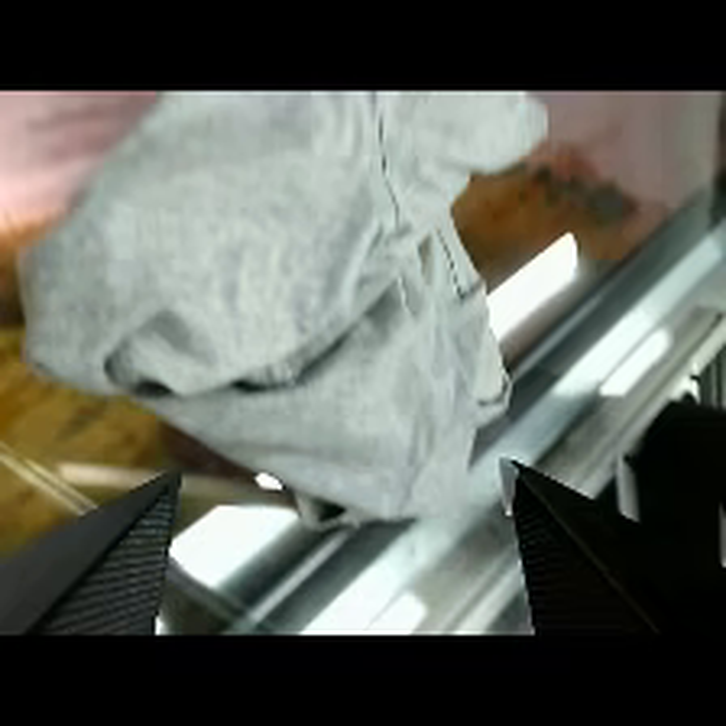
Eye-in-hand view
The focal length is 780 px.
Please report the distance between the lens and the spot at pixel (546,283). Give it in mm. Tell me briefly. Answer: The z-distance from the camera to the spot at pixel (546,283) is 554 millimeters.
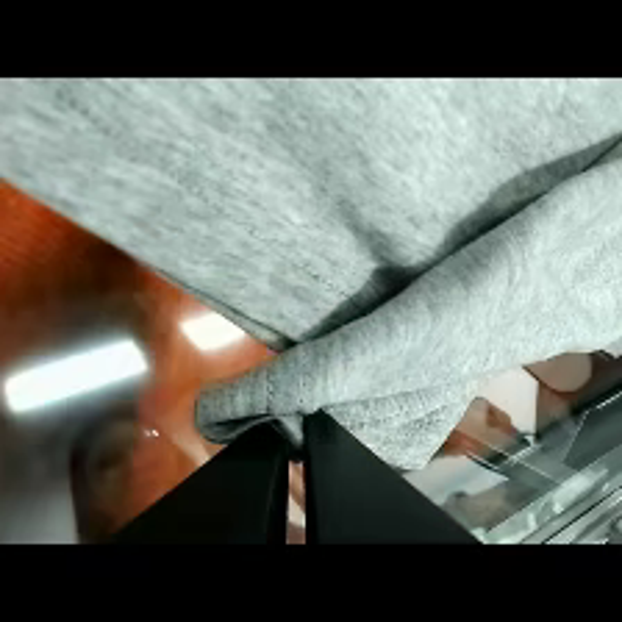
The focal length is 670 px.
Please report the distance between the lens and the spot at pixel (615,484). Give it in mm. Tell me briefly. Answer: The z-distance from the camera to the spot at pixel (615,484) is 409 millimeters.
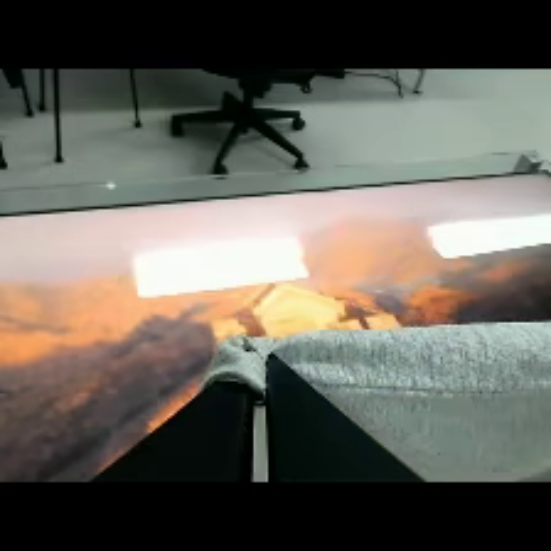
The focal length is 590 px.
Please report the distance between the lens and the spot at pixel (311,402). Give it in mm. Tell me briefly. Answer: The z-distance from the camera to the spot at pixel (311,402) is 134 millimeters.
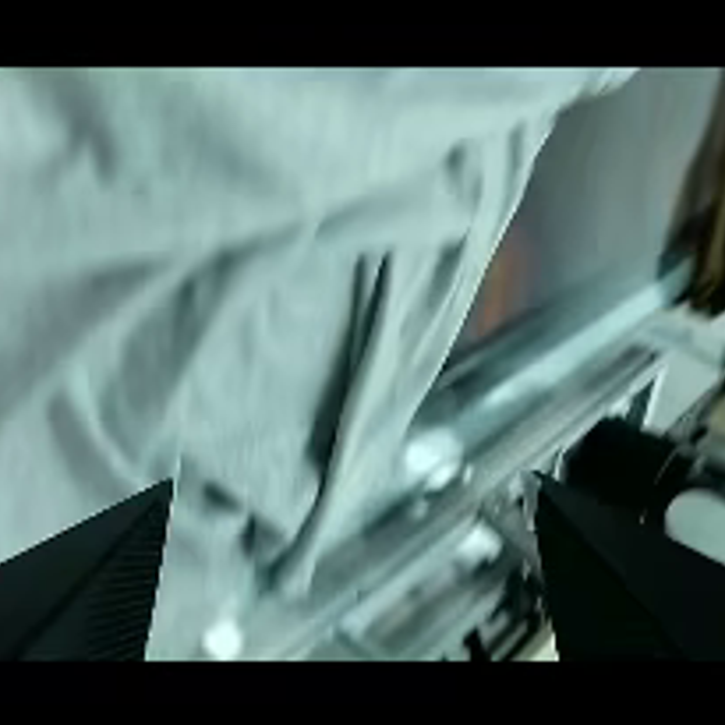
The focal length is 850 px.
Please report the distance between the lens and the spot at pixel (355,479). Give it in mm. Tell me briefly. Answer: The z-distance from the camera to the spot at pixel (355,479) is 496 millimeters.
